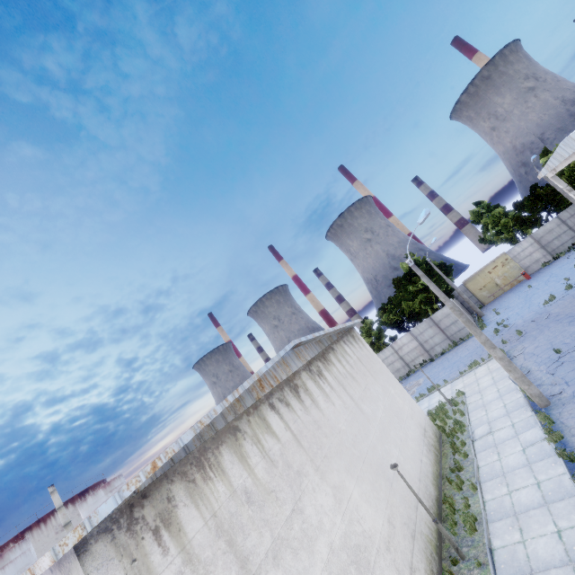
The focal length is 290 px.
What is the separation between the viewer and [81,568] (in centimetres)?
444

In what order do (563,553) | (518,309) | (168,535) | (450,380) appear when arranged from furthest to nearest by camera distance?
(518,309) → (450,380) → (563,553) → (168,535)

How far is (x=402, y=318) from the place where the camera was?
37.1 m

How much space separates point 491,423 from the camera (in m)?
14.5

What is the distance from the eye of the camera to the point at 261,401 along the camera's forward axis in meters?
9.21

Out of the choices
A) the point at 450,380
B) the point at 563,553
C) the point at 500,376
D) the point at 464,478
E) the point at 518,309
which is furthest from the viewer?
the point at 518,309

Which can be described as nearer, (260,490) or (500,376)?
(260,490)

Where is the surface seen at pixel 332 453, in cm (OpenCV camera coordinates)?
(154, 564, 979)

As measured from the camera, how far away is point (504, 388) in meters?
16.6

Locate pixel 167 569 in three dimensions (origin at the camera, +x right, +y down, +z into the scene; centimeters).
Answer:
(-212, 498, 509)

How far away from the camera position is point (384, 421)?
1351cm

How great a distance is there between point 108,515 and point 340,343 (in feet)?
41.1

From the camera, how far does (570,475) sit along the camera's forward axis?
923 centimetres

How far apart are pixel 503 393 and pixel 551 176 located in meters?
18.0

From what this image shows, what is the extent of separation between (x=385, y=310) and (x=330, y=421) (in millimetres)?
29713

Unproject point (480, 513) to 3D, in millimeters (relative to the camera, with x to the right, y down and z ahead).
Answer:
(7033, 8246, 10492)

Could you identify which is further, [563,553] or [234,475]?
[563,553]

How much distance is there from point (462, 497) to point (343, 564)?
288 inches

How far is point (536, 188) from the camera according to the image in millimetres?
35594

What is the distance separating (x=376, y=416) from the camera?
13.3m

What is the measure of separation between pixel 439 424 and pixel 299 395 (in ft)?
41.8

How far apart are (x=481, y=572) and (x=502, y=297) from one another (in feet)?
108

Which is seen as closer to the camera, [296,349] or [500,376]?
[296,349]
